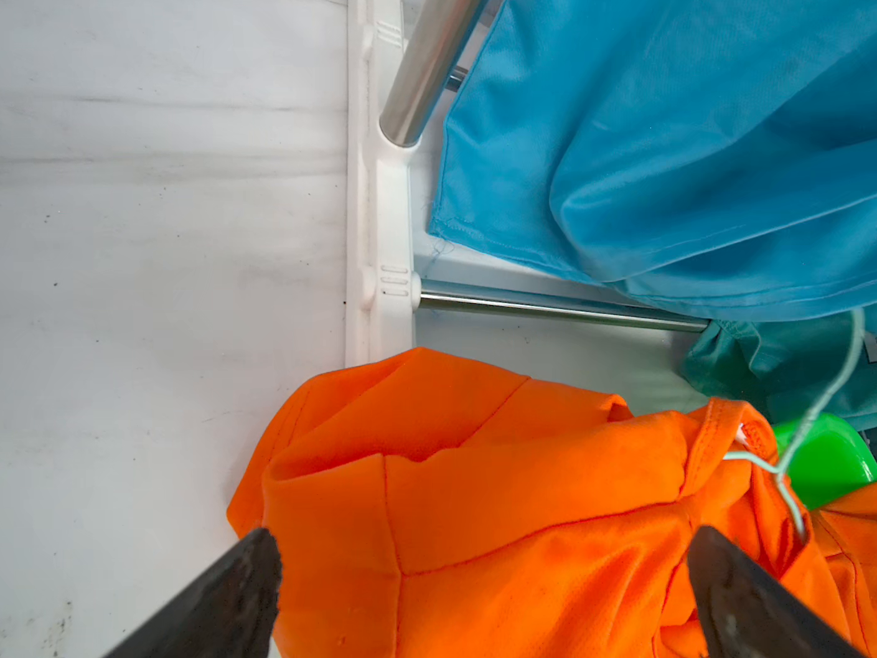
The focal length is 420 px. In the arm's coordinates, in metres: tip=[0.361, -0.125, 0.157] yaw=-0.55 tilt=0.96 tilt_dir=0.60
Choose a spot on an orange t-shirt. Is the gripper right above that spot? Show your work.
Orange t-shirt: at (485, 515)
Spot straight below the gripper: (436, 542)
Error right in the picture ≈ 0.015 m
Error up in the picture ≈ 0.006 m
Picture right, in the arm's axes = (cos(yaw), sin(yaw)) = (cos(-0.55), sin(-0.55)) = (0.853, -0.523)
Picture up, in the arm's axes = (-sin(yaw), cos(yaw)) = (0.523, 0.853)
Move = error right * picture right + error up * picture up = 0.015 * (0.853, -0.523) + 0.006 * (0.523, 0.853) = (0.016, -0.003) m
Target = tip + move = (0.361, -0.125) + (0.016, -0.003) = (0.377, -0.128) m
Distance to move = sqrt(0.016^2 + (-0.003)^2) = 0.016 m
Lined up (within 0.02 m)? 0.016 < 0.02, so yes
